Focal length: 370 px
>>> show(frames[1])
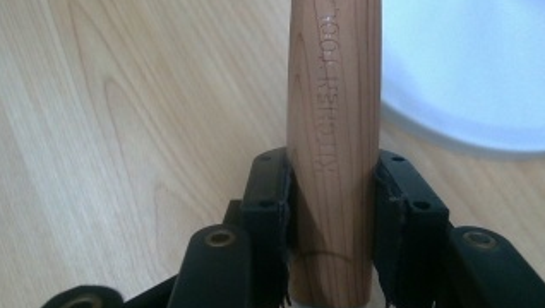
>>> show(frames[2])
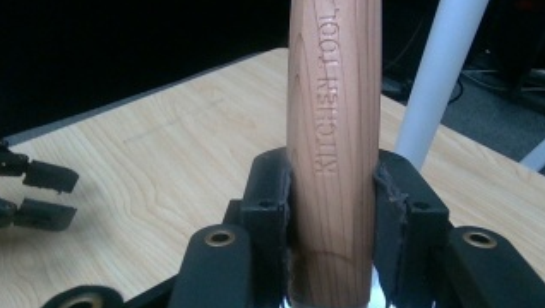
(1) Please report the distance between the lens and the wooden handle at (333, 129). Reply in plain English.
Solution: Looks like 9.0 cm.
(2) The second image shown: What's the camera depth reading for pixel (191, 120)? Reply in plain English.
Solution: The camera is 50.7 cm from pixel (191, 120).
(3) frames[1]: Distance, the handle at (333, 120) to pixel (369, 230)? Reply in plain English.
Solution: Looks like 3.0 cm.
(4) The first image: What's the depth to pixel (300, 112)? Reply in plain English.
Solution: The depth is 9.3 cm.
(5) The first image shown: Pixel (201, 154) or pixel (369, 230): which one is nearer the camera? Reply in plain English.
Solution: Pixel (369, 230), by the look of it.
